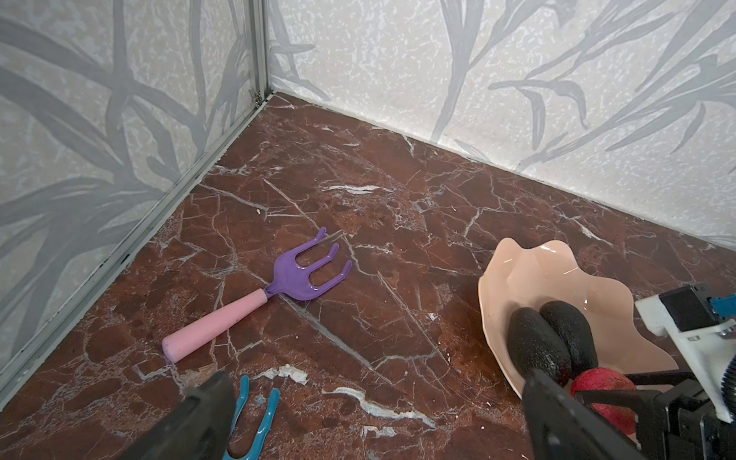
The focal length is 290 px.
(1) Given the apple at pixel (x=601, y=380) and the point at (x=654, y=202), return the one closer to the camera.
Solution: the apple at pixel (x=601, y=380)
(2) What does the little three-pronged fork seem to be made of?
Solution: It seems to be made of plastic.
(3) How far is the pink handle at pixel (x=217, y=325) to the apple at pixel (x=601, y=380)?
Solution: 40.7 centimeters
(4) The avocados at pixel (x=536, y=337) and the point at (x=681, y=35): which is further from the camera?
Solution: the point at (x=681, y=35)
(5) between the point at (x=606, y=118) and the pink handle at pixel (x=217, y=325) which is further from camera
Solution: the point at (x=606, y=118)
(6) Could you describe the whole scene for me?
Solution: A reddish-brown marble-patterned surface sits in a corner between pale walls decorated with grey leaf shapes. A small three-pronged garden fork lies in the open, with part of a blue two-pronged item nearer the camera. On the right, a peach bowl with a wavy rim holds two dark avocado-like fruits and a round red fruit, with parts of a gripper in front.
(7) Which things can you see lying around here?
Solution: I can see a purple and pink hand fork, part of a blue two-pronged item, and a peach bowl holding two dark fruits and a red one.
